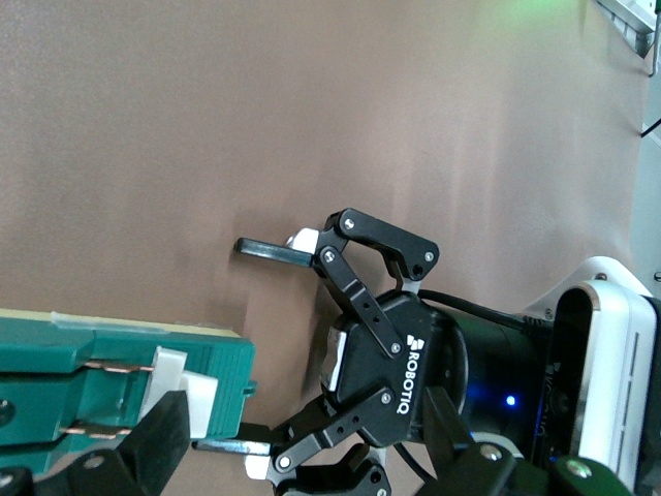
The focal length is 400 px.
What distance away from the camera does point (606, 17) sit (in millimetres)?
450

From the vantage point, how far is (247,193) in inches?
8.25

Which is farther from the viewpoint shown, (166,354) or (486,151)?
(486,151)

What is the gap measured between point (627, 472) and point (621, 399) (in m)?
0.03

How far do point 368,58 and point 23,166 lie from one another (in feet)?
0.64

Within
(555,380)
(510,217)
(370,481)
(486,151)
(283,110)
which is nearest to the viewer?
(555,380)

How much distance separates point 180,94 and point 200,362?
123 millimetres

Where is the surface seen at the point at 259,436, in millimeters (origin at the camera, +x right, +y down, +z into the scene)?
(-36, 92, 196)

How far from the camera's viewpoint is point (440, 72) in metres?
0.29

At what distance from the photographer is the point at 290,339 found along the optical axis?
23.2cm

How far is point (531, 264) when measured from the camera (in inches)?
15.25

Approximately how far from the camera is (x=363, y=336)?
0.19 meters

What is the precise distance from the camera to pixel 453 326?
0.20m

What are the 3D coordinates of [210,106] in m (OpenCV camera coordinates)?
(-0.060, -0.070, 0.195)

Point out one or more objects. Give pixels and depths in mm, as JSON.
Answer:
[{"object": "load switch", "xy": [104, 377], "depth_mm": 144}]

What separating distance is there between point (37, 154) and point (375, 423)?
187 mm

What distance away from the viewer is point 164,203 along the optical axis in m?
0.19

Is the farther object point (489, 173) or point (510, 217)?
point (510, 217)
